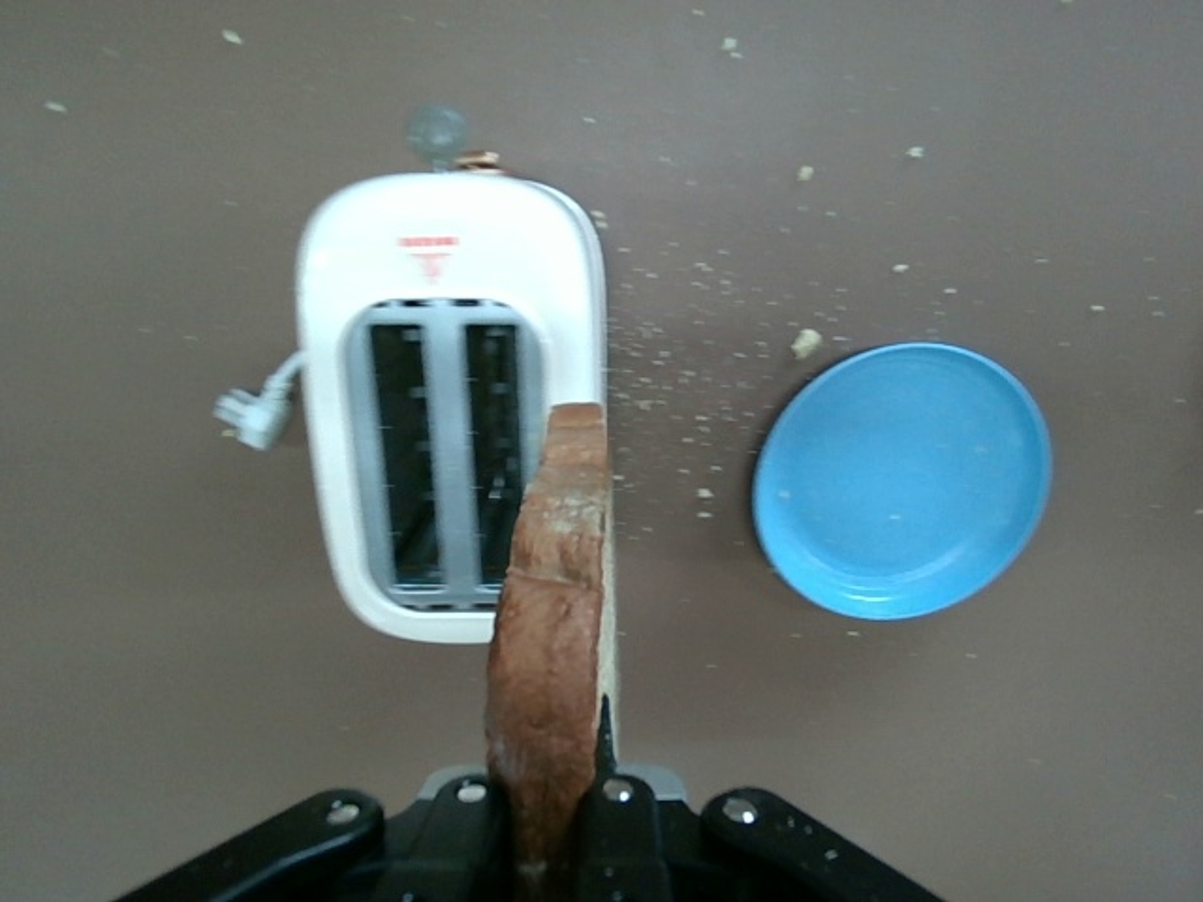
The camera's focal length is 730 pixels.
Q: How far into the scene is the white toaster near [358, 282], counting from the camera in inches?
A: 12 inches
Q: With the gripper opened to 11 inches, will the blue plate near [901, 480] fit between the fingers? Yes or no?
A: yes
Q: how far away is the blue plate near [901, 480] from the camera in this shot
[inches]
A: 20 inches
